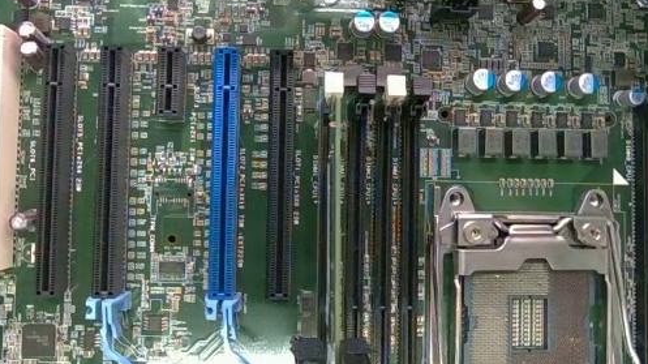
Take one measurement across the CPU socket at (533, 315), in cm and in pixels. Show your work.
True size ≈ 7.7 cm
Edge pixels: (431, 313), (628, 317)
Size in pixels = √((628 − 431)² + (317 − 313)²) = 197 px
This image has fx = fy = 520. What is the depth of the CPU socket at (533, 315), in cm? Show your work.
Distance from the camera = focal length × true size ÷ size in pixels = 520 × 7.7 ÷ 197 = 20.3 cm
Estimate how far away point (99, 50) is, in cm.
19.5
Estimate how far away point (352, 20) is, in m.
0.20
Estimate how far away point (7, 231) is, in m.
0.18
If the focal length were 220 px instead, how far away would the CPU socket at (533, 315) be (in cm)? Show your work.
Distance from the camera = focal length × true size ÷ size in pixels = 220 × 7.7 ÷ 197 = 8.6 cm
